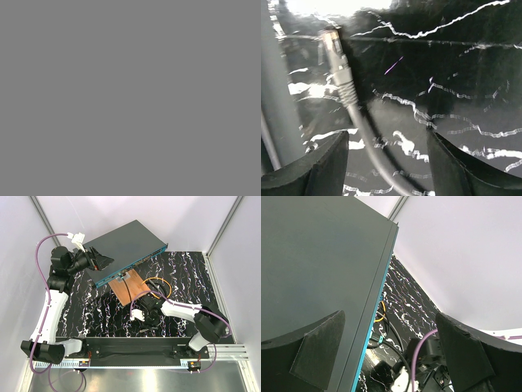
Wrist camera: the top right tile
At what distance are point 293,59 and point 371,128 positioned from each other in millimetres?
67

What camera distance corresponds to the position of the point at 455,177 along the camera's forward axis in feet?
0.28

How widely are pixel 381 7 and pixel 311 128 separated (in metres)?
0.10

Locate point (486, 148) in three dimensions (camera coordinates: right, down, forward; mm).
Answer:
(68, 36, 158)

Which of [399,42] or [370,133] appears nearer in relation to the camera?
[399,42]

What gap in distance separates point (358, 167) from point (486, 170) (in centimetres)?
11.7

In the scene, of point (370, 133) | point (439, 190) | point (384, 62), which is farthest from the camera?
point (370, 133)

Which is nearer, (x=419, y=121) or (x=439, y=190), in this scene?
(x=439, y=190)

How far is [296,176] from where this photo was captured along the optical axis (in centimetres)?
7.5

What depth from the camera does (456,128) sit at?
152 mm

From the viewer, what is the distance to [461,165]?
8.7 cm

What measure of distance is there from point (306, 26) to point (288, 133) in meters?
0.08

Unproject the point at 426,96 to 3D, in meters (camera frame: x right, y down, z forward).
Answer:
(0.022, -0.001, 0.142)

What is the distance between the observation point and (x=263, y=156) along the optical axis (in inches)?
7.17

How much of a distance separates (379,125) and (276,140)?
8.4 centimetres

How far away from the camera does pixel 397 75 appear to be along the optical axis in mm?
137

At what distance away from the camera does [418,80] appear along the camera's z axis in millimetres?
138

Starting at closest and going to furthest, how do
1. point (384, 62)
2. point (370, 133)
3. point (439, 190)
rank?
point (439, 190) → point (384, 62) → point (370, 133)

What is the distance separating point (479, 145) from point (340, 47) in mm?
114

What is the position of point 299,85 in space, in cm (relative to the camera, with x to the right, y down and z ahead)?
(-6.0, -0.8, 14.6)

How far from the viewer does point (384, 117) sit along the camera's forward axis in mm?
153

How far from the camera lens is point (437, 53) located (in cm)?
12.8
